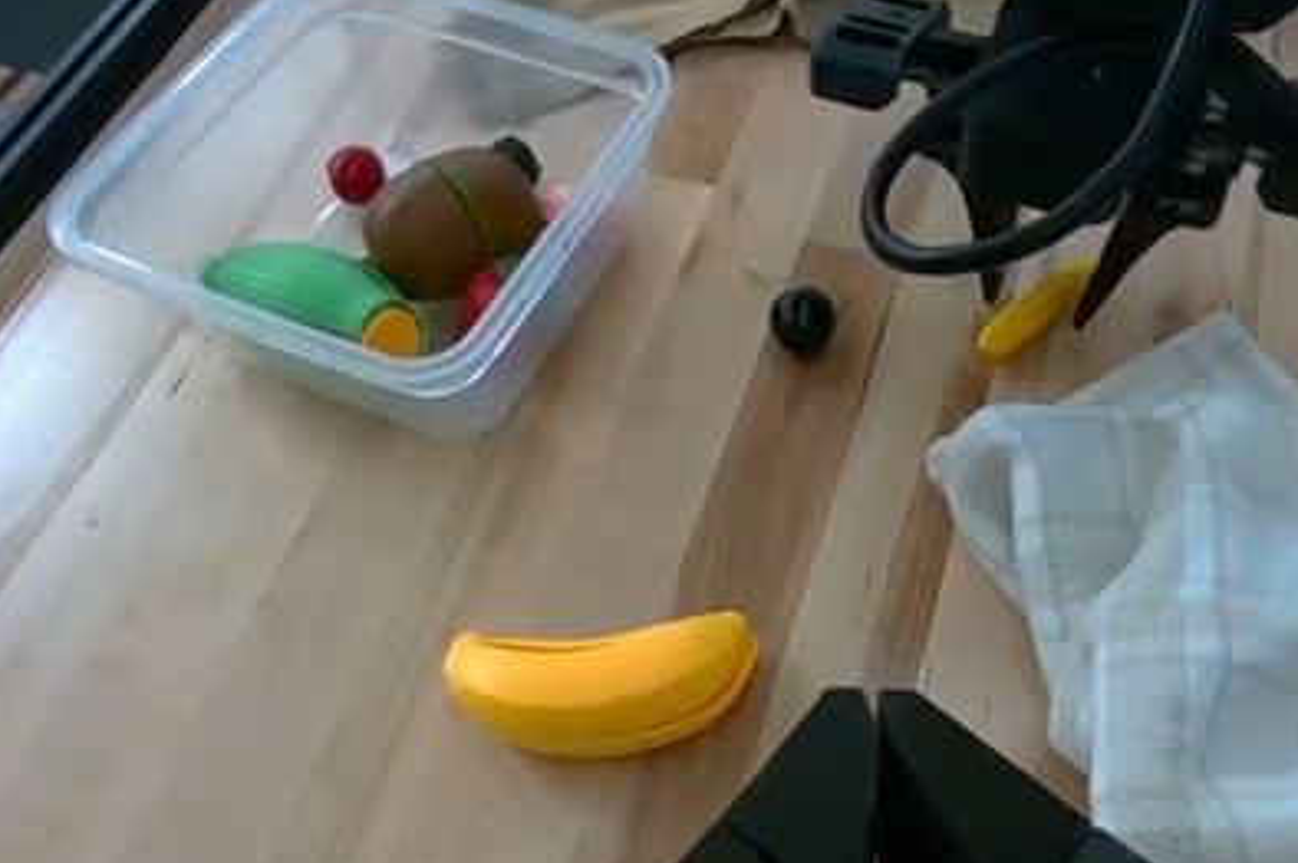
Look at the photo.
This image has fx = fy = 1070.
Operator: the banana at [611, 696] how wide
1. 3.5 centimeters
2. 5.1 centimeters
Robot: 1
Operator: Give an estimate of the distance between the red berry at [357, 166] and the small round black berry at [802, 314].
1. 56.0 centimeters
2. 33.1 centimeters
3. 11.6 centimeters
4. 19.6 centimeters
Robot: 4
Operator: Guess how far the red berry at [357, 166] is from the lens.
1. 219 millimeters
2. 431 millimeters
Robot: 2
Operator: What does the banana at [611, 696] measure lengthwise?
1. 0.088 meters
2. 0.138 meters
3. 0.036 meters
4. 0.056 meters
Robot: 1
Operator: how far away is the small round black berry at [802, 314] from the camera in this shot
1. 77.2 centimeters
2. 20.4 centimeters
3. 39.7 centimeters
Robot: 3
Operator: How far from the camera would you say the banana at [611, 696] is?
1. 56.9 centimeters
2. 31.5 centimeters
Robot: 2
